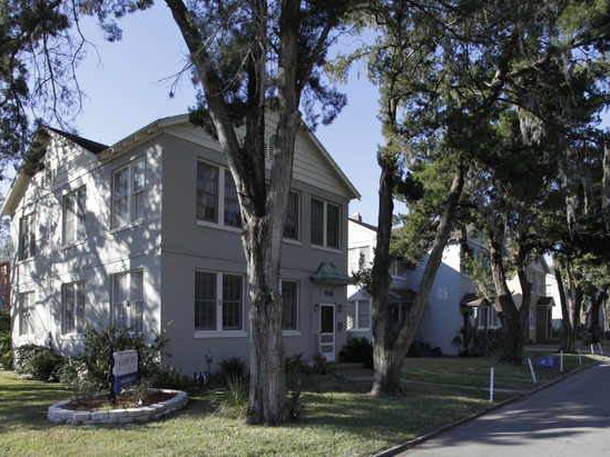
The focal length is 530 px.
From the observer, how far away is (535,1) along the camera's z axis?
10234 mm

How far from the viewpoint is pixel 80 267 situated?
16813mm

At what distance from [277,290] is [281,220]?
126 cm

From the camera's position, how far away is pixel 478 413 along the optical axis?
36.3ft

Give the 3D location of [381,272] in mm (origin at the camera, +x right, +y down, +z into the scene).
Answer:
(1836, 1072, 12648)

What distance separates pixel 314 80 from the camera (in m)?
11.7

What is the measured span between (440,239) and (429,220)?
25.4 feet

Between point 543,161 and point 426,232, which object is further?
point 426,232

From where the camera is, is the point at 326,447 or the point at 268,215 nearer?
the point at 326,447

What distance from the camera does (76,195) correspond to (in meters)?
17.6

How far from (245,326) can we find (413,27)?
9.15 metres

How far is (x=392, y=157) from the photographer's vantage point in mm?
12781

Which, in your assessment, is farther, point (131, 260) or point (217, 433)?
point (131, 260)

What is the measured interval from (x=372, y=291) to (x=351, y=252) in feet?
59.2

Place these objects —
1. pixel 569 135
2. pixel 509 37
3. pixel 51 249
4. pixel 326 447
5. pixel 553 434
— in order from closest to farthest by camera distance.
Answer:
pixel 326 447
pixel 553 434
pixel 509 37
pixel 569 135
pixel 51 249

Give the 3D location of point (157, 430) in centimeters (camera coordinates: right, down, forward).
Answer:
(-240, 330, 855)

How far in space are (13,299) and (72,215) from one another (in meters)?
6.52

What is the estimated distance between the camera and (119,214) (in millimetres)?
15484

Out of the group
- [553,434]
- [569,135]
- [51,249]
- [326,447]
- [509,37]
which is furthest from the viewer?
[51,249]

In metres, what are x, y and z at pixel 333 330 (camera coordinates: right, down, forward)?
(1.01, 3.64, 18.69)

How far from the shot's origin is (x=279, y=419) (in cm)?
899

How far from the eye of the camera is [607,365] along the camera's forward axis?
23.9 m

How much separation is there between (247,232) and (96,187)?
8.86 meters
